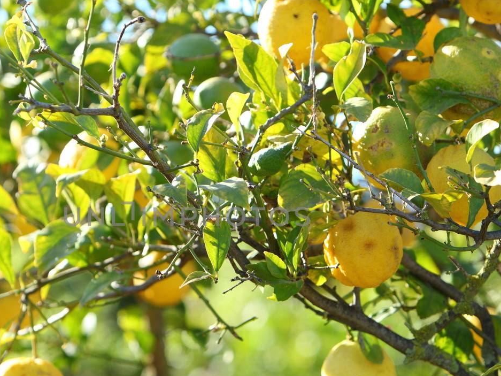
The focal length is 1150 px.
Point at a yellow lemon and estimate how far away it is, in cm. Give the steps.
Location: (298, 27)
Opposite edges: (259, 18), (345, 37)
Size in pixels = √((345 - 259)² + (37 - 18)²) = 88 px
Actual size ≈ 7.7 cm
Depth = focal length · actual size / size in pixels = 1150 · 7.7 / 88 = 100.6 cm
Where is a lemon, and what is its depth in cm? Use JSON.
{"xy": [477, 76], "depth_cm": 91.9}
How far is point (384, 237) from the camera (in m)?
0.92
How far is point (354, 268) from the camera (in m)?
0.92
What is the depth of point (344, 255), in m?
0.92
